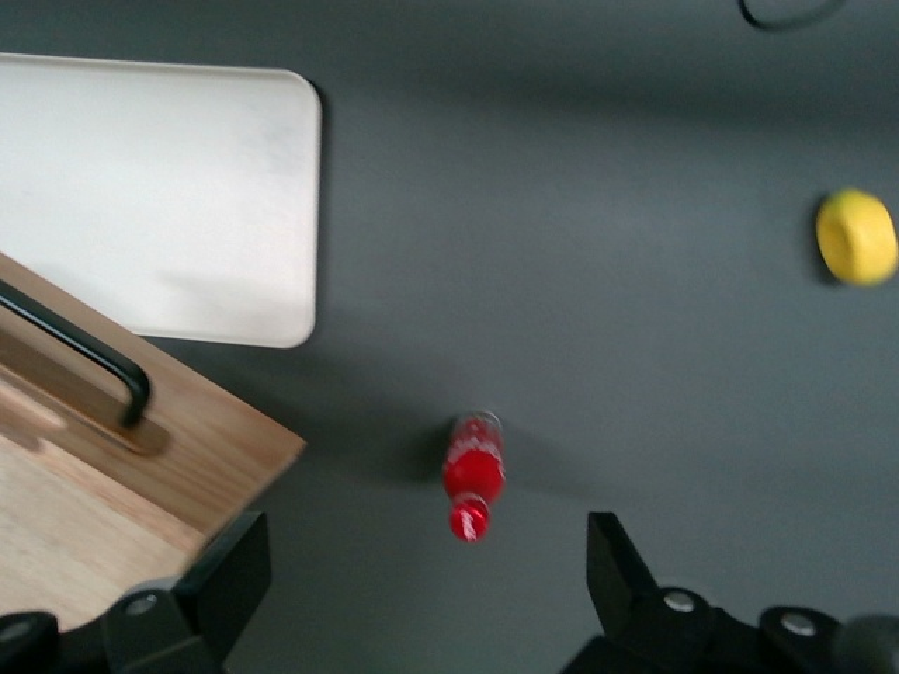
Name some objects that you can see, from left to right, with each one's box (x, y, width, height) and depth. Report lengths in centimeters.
1. white tray: [0, 53, 320, 294]; 54.9 cm
2. wooden box: [0, 256, 303, 373]; 22.2 cm
3. red bottle: [442, 411, 64, 131]; 43.8 cm
4. yellow object: [816, 188, 83, 97]; 47.4 cm

